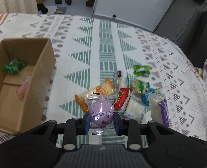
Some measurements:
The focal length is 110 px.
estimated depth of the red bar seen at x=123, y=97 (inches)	10.9
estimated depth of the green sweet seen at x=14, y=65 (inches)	8.6
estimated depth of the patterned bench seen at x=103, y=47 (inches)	15.2
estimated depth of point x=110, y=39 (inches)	16.5
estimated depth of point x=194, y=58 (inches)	21.2
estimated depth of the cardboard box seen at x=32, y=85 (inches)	6.1
